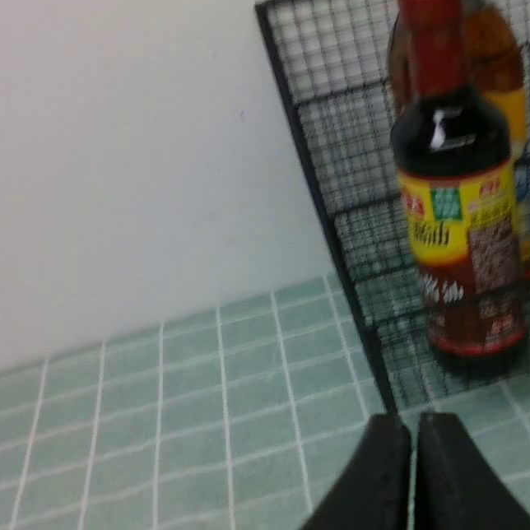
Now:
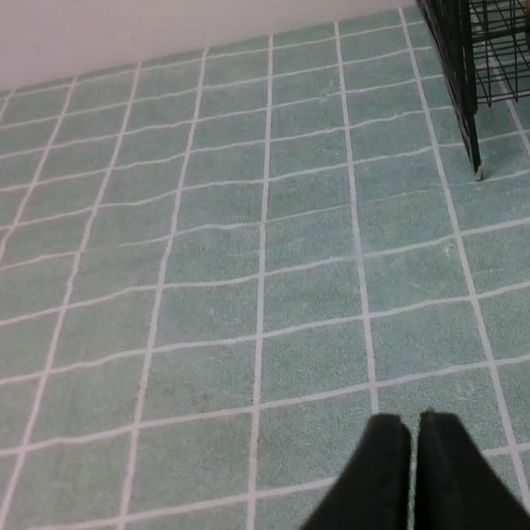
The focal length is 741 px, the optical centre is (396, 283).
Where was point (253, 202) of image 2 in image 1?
[220, 488]
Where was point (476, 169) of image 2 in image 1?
hidden
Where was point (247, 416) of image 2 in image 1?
out of view
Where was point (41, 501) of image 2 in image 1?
out of view
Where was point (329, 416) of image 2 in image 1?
out of view
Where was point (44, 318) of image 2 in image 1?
out of view
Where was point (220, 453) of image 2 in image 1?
out of view
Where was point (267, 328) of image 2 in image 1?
out of view
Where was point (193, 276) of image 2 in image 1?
out of view
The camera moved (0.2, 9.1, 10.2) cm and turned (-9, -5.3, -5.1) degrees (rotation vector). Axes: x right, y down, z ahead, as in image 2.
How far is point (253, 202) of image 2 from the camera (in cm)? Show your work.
Match in image 1: (220, 488)
Lens distortion: small
Corrected for the turn = (220, 488) rotated by (9, 5.3, 5.1) degrees = (283, 352)
Shift in y = 352 − 202 = 150 px
Pixels from centre = 352 − 283 = 69 px
Depth = (focal length × move down − pixels from centre × move ahead) / shift = (741 × 9.1 − 69 × 10.2) / 150 = (6743.1 − 703.8) / 150 = 6039.3 / 150 = 40.3 cm
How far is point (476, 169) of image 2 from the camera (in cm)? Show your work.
Match in image 1: hidden, so can't triangulate
Depth ≈ 38.4 cm
